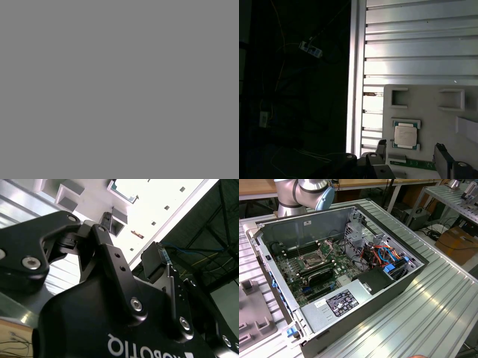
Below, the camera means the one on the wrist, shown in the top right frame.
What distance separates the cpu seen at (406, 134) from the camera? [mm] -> In this image, the depth of the cpu seen at (406, 134) is roughly 295 mm.
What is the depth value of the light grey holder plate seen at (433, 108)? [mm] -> Relative to the camera, the light grey holder plate seen at (433, 108) sits at a depth of 295 mm.
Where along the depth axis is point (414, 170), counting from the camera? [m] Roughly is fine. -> The z-distance from the camera to point (414, 170) is 0.30 m.
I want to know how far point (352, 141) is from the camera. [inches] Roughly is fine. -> The camera is separated from point (352, 141) by 13 in.
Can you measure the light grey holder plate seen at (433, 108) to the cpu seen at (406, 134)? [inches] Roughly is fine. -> Going straight from the light grey holder plate seen at (433, 108) to the cpu seen at (406, 134) covers 3 in.
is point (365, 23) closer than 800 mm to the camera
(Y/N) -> Y.
